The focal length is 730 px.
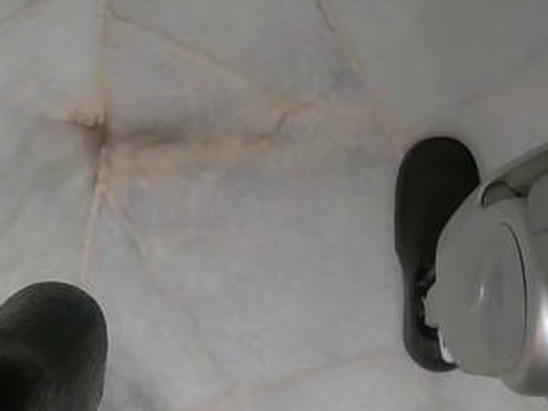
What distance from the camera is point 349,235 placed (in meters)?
0.59

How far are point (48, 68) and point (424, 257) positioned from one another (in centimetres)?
33.6

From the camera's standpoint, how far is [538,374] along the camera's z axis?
24.0 centimetres

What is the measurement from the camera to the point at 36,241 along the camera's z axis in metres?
0.61

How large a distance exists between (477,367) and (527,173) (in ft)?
0.27

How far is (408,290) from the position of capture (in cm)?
57.7

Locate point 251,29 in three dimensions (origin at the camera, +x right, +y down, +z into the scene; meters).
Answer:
(-0.018, -0.136, 0.585)

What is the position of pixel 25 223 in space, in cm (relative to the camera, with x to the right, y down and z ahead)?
(-20.8, 1.6, 61.1)

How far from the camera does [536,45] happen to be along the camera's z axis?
22.34 inches

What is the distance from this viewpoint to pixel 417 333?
1.889 feet

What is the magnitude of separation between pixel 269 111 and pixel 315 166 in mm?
57

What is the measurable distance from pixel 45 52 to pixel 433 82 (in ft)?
1.02

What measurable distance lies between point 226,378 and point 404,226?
0.638 ft

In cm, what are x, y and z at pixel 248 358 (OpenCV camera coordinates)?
(-2.2, 12.9, 60.1)

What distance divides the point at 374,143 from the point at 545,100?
0.14 metres

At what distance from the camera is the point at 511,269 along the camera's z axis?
0.26 metres

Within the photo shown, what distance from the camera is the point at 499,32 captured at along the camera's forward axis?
1.867ft

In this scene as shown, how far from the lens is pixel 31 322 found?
0.09m
